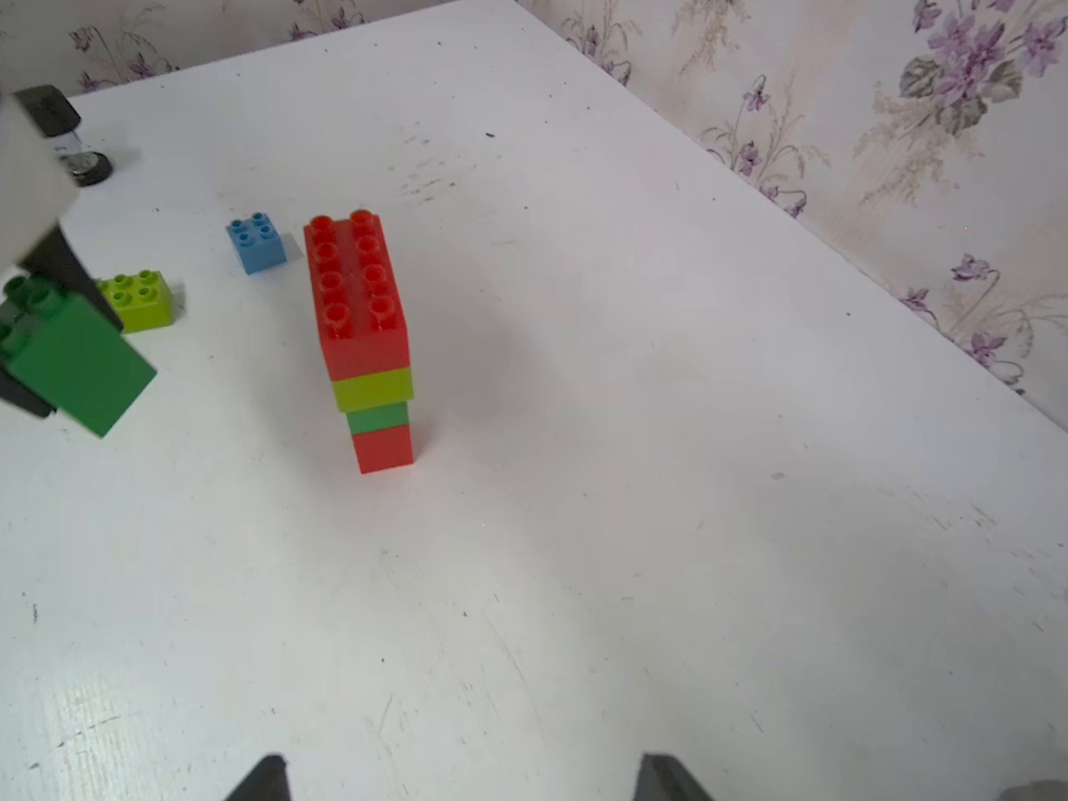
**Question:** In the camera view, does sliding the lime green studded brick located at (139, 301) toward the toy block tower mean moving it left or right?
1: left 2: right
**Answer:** 2

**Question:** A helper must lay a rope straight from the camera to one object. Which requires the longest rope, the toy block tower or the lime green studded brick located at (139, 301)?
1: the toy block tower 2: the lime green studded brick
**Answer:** 2

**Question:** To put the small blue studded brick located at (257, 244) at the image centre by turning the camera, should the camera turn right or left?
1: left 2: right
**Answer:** 1

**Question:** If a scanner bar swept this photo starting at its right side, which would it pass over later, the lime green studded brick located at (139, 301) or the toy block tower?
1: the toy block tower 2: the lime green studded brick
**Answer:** 2

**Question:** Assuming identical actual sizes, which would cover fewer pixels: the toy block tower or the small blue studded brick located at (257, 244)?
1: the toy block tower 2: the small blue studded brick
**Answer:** 2

